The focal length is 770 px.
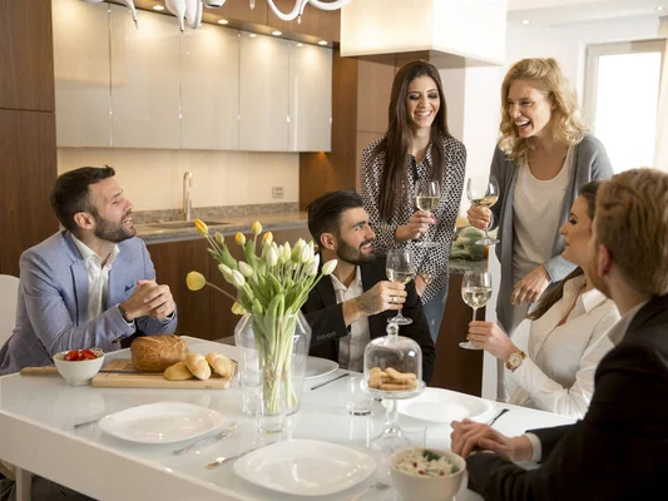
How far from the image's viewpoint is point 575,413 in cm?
185

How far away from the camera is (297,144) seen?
573cm

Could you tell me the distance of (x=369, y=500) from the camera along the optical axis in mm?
1286

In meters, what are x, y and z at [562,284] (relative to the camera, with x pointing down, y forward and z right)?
(0.10, 2.12, 0.63)

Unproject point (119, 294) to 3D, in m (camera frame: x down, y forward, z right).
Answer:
(0.15, 2.52, -0.71)

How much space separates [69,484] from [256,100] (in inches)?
163

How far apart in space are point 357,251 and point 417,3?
80cm

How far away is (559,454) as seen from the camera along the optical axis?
1094mm

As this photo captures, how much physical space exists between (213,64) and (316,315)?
3.31 metres

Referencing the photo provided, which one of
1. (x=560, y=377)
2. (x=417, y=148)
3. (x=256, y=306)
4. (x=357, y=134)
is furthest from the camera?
(x=357, y=134)

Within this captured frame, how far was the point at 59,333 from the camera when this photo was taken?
2.23m

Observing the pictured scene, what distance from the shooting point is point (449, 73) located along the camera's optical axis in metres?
6.81

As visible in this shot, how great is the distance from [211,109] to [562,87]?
9.64 ft

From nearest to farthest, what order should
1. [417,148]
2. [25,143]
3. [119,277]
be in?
[119,277] → [417,148] → [25,143]

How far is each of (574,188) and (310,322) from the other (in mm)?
1112

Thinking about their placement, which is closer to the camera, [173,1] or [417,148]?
[173,1]

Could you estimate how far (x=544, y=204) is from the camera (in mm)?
2775

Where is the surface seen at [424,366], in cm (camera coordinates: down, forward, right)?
(35, 234, 28)

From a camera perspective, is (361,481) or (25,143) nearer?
(361,481)

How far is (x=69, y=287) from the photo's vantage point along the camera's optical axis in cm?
237

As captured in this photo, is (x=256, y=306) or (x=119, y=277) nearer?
(x=256, y=306)

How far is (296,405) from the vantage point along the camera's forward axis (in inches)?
68.2

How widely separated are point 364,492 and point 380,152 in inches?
72.9
